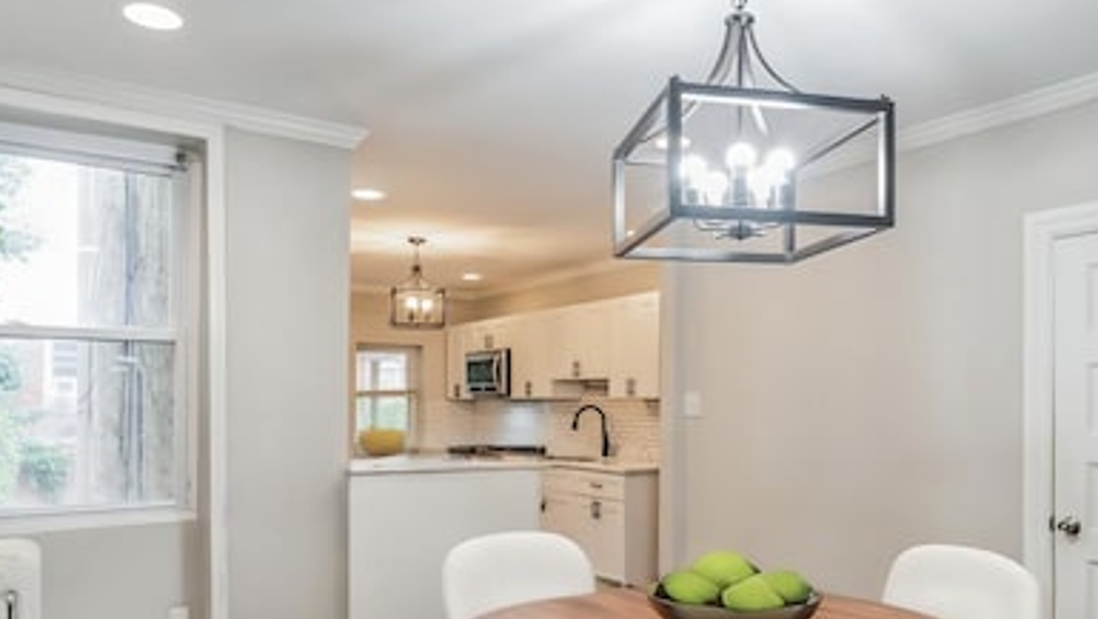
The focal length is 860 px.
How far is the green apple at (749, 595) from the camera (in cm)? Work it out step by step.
Opposite edges: (722, 605), (783, 597)
Actual size ≈ 13.0 cm
Size in pixels = √((783 - 722)² + (605 - 597)²) = 62 px
Depth = focal length × actual size / size in pixels = 860 × 13.0 / 62 = 180.3 cm
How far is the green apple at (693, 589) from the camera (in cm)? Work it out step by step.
Opposite edges: (659, 583), (720, 593)
Actual size ≈ 13.8 cm
Size in pixels = √((720 - 659)² + (593 - 583)²) = 62 px
Depth = focal length × actual size / size in pixels = 860 × 13.8 / 62 = 191.4 cm
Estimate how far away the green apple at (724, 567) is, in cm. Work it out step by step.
Opposite edges: (689, 565), (759, 570)
Actual size ≈ 16.1 cm
Size in pixels = √((759 - 689)² + (570 - 565)²) = 70 px
Depth = focal length × actual size / size in pixels = 860 × 16.1 / 70 = 197.8 cm
